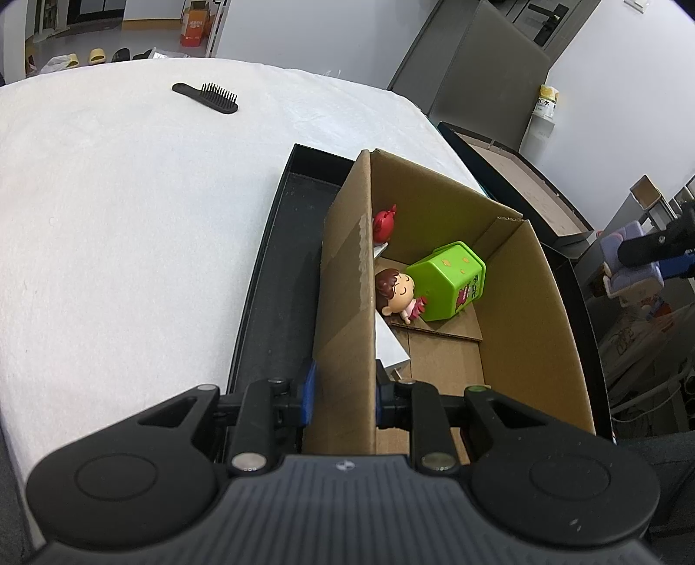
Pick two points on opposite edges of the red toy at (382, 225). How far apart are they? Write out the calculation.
Actual span ≈ 2.5 cm
Edge pixels: (380, 244), (385, 211)
Span in the image = sqrt((385 - 380)^2 + (244 - 211)^2) = 33 px
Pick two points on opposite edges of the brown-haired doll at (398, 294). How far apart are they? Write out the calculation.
Actual span ≈ 3.1 cm
Edge pixels: (391, 313), (406, 274)
Span in the image = sqrt((406 - 391)^2 + (313 - 274)^2) = 42 px
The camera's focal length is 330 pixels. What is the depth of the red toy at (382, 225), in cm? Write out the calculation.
Distance from the camera = focal length * actual span / span in the image = 330 * 2.5 / 33 = 25.0 cm
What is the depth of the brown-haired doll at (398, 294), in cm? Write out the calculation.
Distance from the camera = focal length * actual span / span in the image = 330 * 3.1 / 42 = 24.4 cm
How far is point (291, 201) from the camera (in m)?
0.30
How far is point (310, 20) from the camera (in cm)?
108.1
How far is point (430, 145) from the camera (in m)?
0.51
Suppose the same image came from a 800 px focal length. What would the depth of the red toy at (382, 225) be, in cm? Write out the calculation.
Distance from the camera = focal length * actual span / span in the image = 800 * 2.5 / 33 = 60.6 cm
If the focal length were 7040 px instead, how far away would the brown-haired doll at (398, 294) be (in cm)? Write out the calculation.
Distance from the camera = focal length * actual span / span in the image = 7040 * 3.1 / 42 = 519.6 cm
